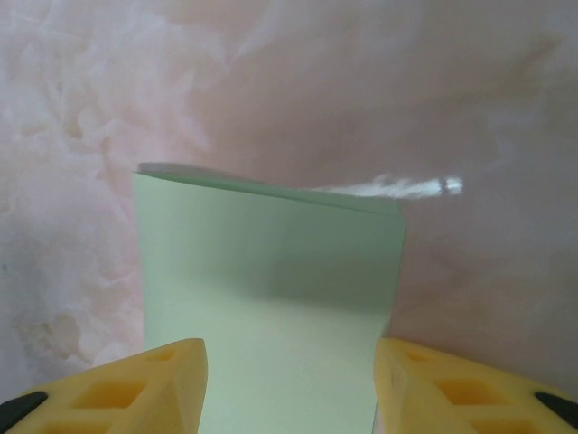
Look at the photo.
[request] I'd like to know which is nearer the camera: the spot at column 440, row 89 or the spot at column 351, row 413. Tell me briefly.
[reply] The spot at column 440, row 89 is in front.
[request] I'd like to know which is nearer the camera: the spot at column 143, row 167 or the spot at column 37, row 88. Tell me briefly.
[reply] The spot at column 143, row 167 is in front.
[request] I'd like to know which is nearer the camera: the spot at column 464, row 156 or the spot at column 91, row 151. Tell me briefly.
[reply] The spot at column 464, row 156 is in front.
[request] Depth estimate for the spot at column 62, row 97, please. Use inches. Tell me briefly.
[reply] The spot at column 62, row 97 sits about 5.7 in away.
